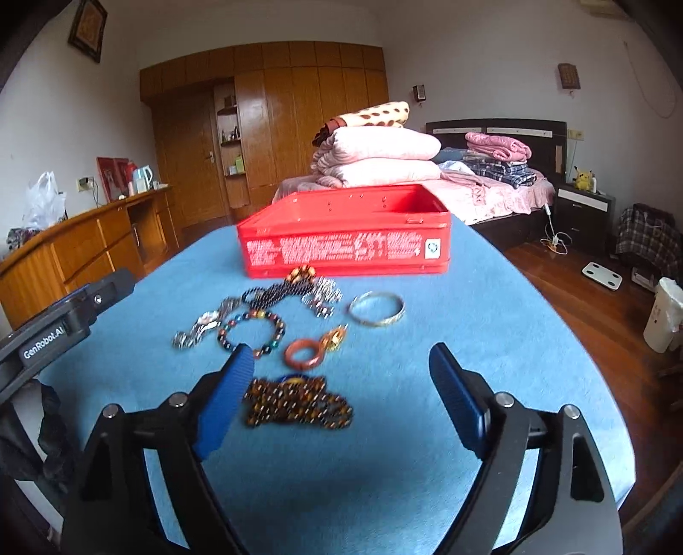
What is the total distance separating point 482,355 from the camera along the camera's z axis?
16.0 cm

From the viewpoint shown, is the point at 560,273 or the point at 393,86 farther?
the point at 393,86

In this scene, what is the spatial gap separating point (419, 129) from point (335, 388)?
378.6 cm

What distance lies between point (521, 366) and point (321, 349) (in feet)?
0.468

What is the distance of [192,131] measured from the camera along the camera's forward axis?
2.939 metres

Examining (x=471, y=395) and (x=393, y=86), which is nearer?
(x=471, y=395)

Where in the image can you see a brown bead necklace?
(299,404)

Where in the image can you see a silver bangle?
(377, 308)

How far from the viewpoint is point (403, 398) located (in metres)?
0.141

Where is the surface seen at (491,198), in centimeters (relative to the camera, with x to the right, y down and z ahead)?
(86.6, -47.2, 129.4)

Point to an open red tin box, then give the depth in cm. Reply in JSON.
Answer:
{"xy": [342, 243], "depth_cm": 27.5}

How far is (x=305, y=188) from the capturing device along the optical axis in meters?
1.591

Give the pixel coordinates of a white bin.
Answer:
[666, 316]

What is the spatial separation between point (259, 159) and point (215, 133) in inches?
37.25

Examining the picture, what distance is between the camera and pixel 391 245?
0.879 ft

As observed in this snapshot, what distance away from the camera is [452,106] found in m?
2.429

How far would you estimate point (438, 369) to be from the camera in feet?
0.318

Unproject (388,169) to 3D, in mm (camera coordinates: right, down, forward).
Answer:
(238, -568, 1249)

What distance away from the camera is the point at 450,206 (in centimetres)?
118.0

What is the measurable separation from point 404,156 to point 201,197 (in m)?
3.298

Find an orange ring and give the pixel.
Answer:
(303, 352)

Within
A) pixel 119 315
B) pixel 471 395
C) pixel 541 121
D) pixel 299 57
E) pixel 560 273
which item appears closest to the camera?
pixel 471 395

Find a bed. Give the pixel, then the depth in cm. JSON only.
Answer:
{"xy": [491, 188], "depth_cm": 128.7}
